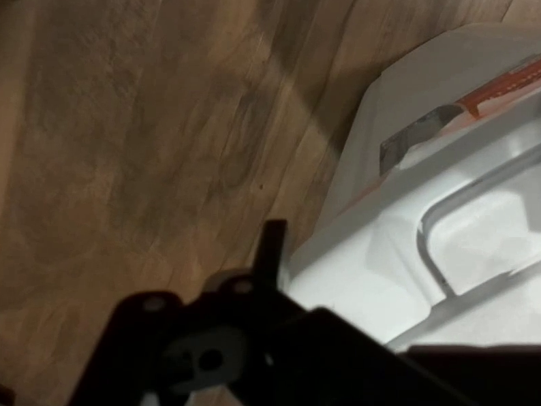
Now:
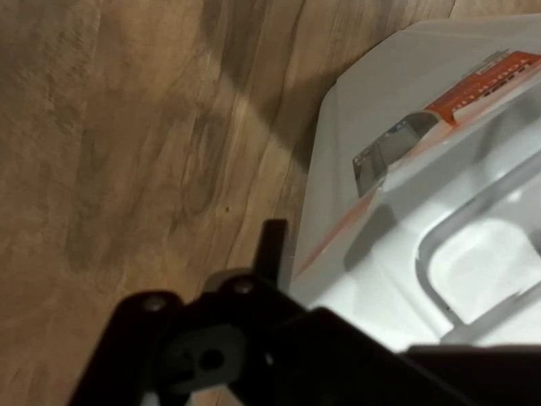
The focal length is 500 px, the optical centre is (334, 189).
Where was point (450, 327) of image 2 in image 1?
[443, 297]
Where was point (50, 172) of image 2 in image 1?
[102, 131]
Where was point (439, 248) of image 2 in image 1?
[440, 221]
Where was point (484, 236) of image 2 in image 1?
[483, 213]
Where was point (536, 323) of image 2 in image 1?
[524, 301]
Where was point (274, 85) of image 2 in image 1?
[321, 71]
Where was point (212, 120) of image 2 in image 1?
[257, 99]
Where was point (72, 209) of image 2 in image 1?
[118, 169]
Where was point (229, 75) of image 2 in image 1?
[278, 57]
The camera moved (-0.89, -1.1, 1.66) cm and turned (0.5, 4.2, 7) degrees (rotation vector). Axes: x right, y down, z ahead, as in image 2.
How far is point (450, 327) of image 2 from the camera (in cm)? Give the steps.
Match in image 1: (443, 297)
Lens distortion: small
With the camera's turn undone = (443, 297) rotated by (-0.5, -4.2, -7) degrees = (418, 288)
Parallax in y = 288 - 327 = -39 px
Pixels from centre = 288 - 189 = 99 px
Depth = (focal length * move down - pixels from centre * move ahead) / parallax = (500 * (-1.1) - 99 * 1.66) / (-39) = (-550 - 164.34) / (-39) = -714.34 / (-39) = 18.3 cm
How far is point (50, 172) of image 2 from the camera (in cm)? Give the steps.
Match in image 1: (102, 131)
Lens distortion: small
With the camera's turn undone = (102, 131) rotated by (-0.5, -4.2, -7) degrees = (51, 165)
Parallax in y = 165 - 172 = -7 px, too small to triangulate
Estimated depth: about 74.6 cm
